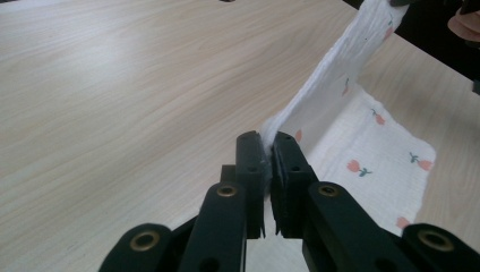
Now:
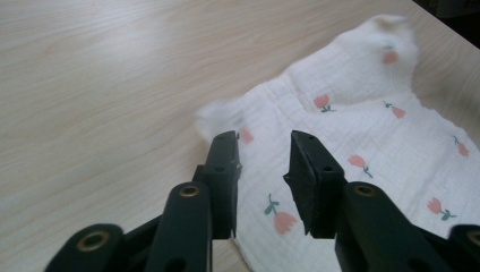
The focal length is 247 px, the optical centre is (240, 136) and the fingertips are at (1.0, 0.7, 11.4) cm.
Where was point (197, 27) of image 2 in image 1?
[147, 40]
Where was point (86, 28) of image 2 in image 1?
[45, 49]
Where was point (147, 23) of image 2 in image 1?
[101, 40]
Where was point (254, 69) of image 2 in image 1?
[198, 70]
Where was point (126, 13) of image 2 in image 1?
[81, 33]
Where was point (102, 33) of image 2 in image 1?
[59, 52]
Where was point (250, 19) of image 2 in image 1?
[195, 29]
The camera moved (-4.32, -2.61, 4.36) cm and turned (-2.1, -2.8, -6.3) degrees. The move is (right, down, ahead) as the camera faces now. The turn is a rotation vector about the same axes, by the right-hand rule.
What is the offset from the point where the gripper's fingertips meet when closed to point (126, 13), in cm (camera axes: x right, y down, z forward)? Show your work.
Same point in image 1: (81, 33)
Lens distortion: small
Without the rotation = (81, 33) rotated by (2.1, 2.8, 6.3) degrees = (107, 9)
Parallax in x = 107 - 126 = -19 px
Pixels from centre = 107 - 240 = -133 px
Depth = (focal length * move right - pixels from centre * move ahead) / parallax = (247 * (-4.32) - (-133) * 4.36) / (-19) = (-1067.04 - (-579.88)) / (-19) = -487.16 / (-19) = 25.6 cm
Right of the camera ~ -12.0 cm
Down from the camera ~ -12.9 cm
Offset = (right, down, depth) - fingertips = (-12.0, -12.9, 25.6) - (1.0, 0.7, 11.4) = (-13.0, -13.6, 14.2) cm
Between the fingers? no
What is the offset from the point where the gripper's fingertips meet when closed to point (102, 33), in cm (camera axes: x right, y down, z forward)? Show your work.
Same point in image 1: (59, 52)
Lens distortion: small
Without the rotation = (59, 52) rotated by (2.1, 2.8, 6.3) degrees = (85, 26)
Parallax in x = 85 - 102 = -17 px
Pixels from centre = 85 - 240 = -155 px
Depth = (focal length * move right - pixels from centre * move ahead) / parallax = (247 * (-4.32) - (-155) * 4.36) / (-17) = (-1067.04 - (-675.8)) / (-17) = -391.24 / (-17) = 23.0 cm
Right of the camera ~ -13.0 cm
Down from the camera ~ -9.7 cm
Offset = (right, down, depth) - fingertips = (-13.0, -9.7, 23.0) - (1.0, 0.7, 11.4) = (-14.0, -10.4, 11.6) cm
Between the fingers? no
